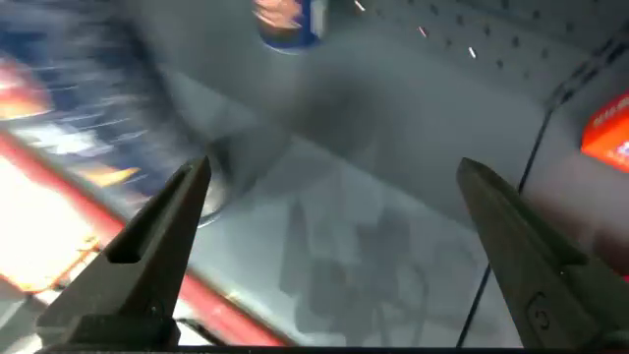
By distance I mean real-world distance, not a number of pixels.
<question>How far is the spot at pixel column 320, row 256 from the spot at pixel column 241, row 206?</question>
<answer>2.9 inches.</answer>
<question>Please determine how far apart the spot at pixel column 201, row 303 and the spot at pixel column 404, row 323 are.</question>
<answer>5.8 inches.</answer>
<question>The spot at pixel column 311, row 258 — depth?</question>
<answer>9.4 inches.</answer>
<question>What's the camera's distance to the spot at pixel column 241, row 206?</question>
<answer>10.1 inches.</answer>
<question>What's the camera's distance to the spot at pixel column 518, row 79?</question>
<answer>11.1 inches.</answer>
<question>What is the depth value of the spot at pixel column 320, row 256?</question>
<answer>9.4 inches.</answer>
